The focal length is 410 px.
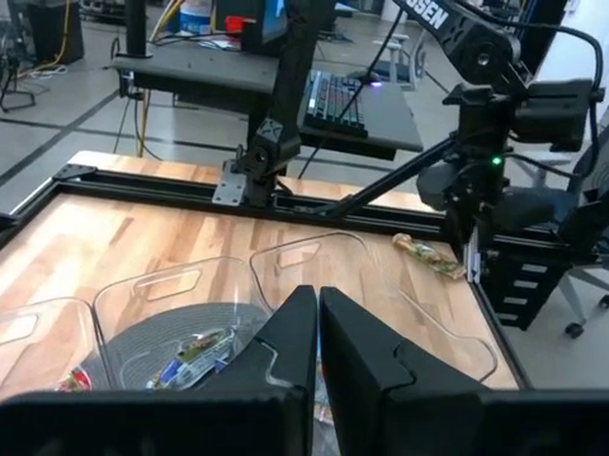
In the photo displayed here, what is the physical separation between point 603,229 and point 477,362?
1.366ft

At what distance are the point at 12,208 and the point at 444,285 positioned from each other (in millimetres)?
2188

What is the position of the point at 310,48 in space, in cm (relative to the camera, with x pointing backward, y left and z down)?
(-59.3, -0.7, -25.8)

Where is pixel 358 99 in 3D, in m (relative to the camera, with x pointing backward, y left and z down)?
(-1.199, -0.153, -0.371)

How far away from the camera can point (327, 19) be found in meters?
0.619

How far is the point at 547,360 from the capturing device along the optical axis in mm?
1698

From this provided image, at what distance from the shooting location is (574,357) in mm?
1736

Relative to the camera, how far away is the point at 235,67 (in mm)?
1043

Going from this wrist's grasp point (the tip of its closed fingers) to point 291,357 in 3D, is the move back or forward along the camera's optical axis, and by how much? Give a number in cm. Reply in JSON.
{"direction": "back", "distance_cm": 4.3}

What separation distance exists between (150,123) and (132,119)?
0.139 meters

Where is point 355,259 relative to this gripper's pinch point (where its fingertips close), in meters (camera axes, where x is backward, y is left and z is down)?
(-0.583, -0.081, 0.032)

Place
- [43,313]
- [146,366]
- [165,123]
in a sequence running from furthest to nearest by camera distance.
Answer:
[165,123] → [43,313] → [146,366]

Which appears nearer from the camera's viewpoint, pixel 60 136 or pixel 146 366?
pixel 146 366

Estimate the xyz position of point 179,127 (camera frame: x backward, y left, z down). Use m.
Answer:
(-3.167, 0.983, -0.789)

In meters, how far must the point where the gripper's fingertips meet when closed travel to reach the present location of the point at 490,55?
0.459

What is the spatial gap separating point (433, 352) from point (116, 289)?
43.6cm

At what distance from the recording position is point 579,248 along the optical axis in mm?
789

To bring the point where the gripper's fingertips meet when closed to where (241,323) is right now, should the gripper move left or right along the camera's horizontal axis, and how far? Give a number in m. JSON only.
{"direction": "left", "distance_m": 0.086}

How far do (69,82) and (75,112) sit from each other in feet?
2.250

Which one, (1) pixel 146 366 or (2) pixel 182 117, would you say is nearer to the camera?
(1) pixel 146 366

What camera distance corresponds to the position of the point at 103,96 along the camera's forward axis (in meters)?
3.387

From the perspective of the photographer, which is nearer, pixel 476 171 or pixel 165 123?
pixel 476 171

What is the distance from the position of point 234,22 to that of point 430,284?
102.8 cm

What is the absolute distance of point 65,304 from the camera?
512 mm

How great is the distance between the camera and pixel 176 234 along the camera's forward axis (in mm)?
670

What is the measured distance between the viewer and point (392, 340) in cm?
7.5

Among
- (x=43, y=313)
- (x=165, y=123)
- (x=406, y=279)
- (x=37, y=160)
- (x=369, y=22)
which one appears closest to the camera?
(x=43, y=313)
